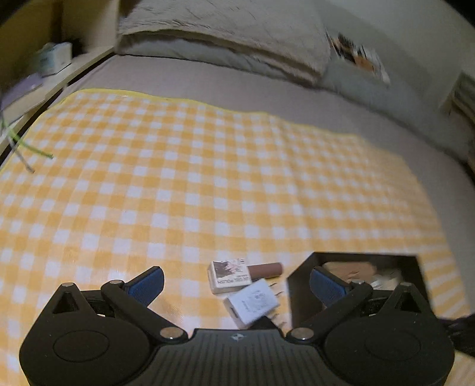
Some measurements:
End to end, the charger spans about 0.050 meters.
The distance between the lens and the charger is 0.210 meters.
